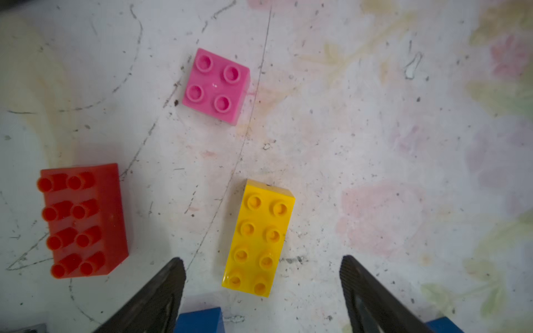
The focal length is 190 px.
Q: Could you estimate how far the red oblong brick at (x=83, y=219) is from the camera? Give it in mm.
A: 109
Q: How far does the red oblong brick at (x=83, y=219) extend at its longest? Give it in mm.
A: 62
